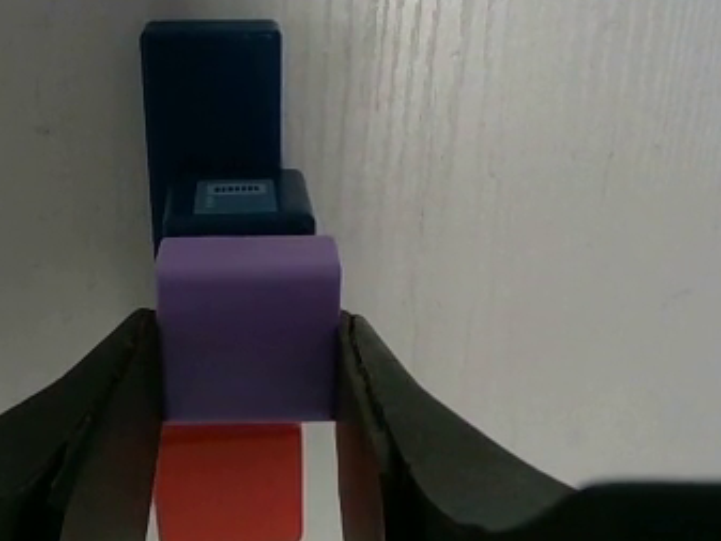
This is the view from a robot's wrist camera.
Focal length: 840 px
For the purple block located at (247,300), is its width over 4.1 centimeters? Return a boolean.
false

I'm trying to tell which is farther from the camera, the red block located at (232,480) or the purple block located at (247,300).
the red block

